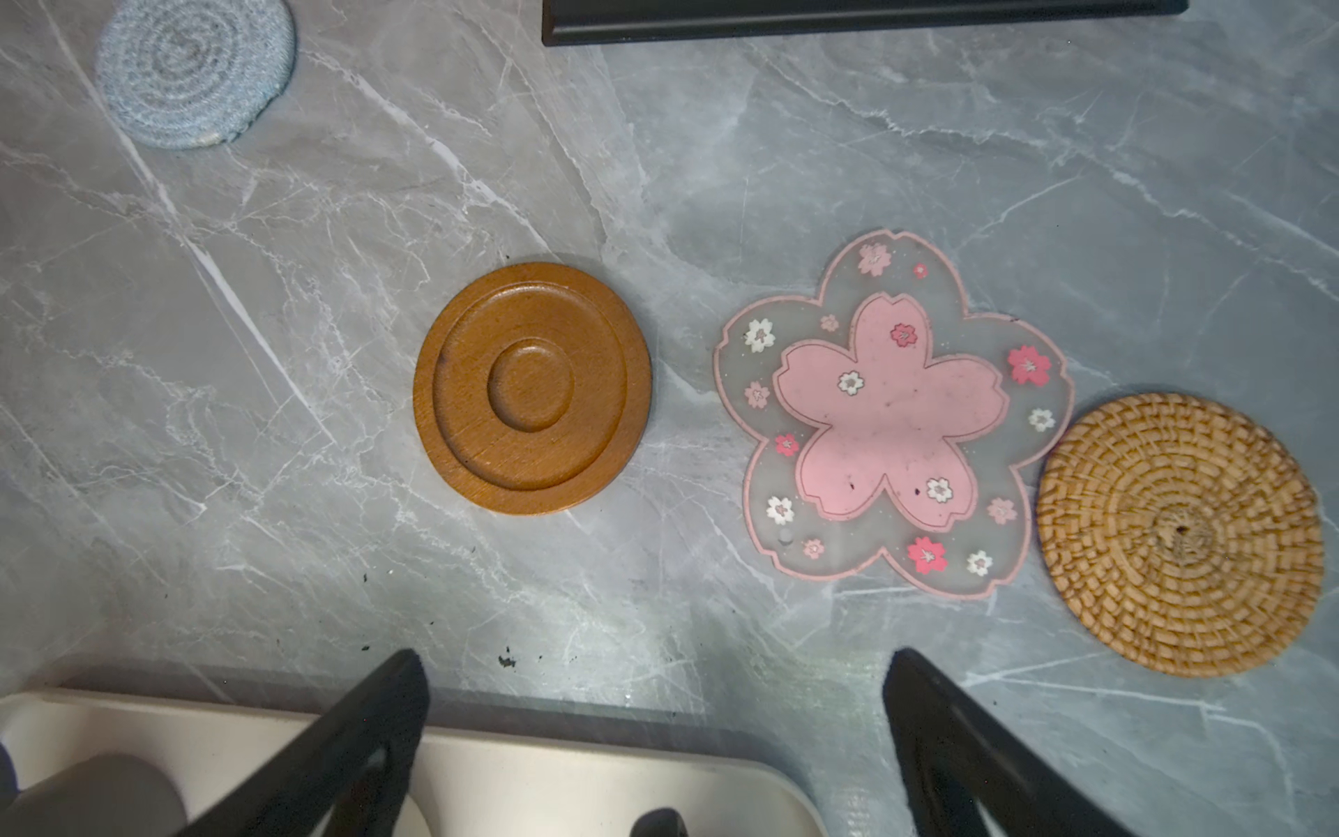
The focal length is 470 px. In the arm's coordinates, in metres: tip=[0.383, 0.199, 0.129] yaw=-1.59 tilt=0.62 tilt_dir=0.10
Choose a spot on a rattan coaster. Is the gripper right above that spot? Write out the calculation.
Rattan coaster: pixel (1176, 535)
Spot straight below the gripper: (671, 567)
Offset right in the picture ≈ 0.210 m
Offset up in the picture ≈ 0.013 m
Picture right, in the arm's axes = (cos(yaw), sin(yaw)) = (cos(-1.59), sin(-1.59)) = (-0.019, -1.000)
Picture up, in the arm's axes = (-sin(yaw), cos(yaw)) = (1.000, -0.019)
Move = offset right * picture right + offset up * picture up = 0.210 * (-0.019, -1.000) + 0.013 * (1.000, -0.019) = (0.009, -0.210) m
Goal = tip + move = (0.383, 0.199) + (0.009, -0.210) = (0.392, -0.011) m
Distance to move = sqrt(0.009^2 + (-0.210)^2) = 0.210 m
Lined up (within 0.02 m)? 0.210 >= 0.02, so no
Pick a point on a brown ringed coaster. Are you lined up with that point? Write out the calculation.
Brown ringed coaster: pixel (531, 388)
Spot straight below the gripper: (671, 567)
Offset right in the picture ≈ -0.063 m
Offset up in the picture ≈ 0.076 m
Picture right, in the arm's axes = (cos(yaw), sin(yaw)) = (cos(-1.59), sin(-1.59)) = (-0.019, -1.000)
Picture up, in the arm's axes = (-sin(yaw), cos(yaw)) = (1.000, -0.019)
Move = offset right * picture right + offset up * picture up = -0.063 * (-0.019, -1.000) + 0.076 * (1.000, -0.019) = (0.077, 0.062) m
Goal = tip + move = (0.383, 0.199) + (0.077, 0.062) = (0.460, 0.261) m
Distance to move = sqrt(0.077^2 + 0.062^2) = 0.099 m
Lined up (within 0.02 m)? 0.099 >= 0.02, so no
